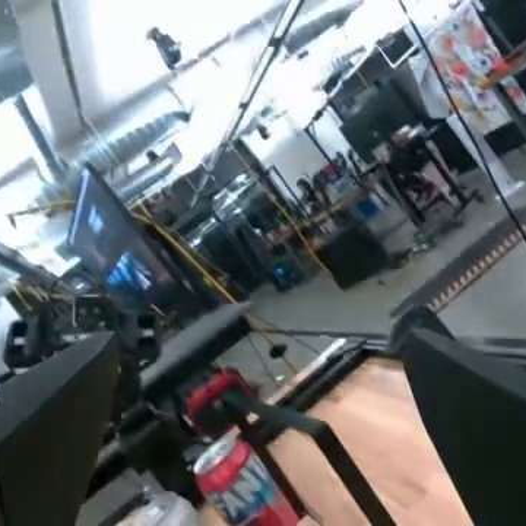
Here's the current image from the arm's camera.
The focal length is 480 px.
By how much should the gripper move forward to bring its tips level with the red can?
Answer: 25.2 centimetres
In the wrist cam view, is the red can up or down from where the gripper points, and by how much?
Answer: down: 30.1 centimetres
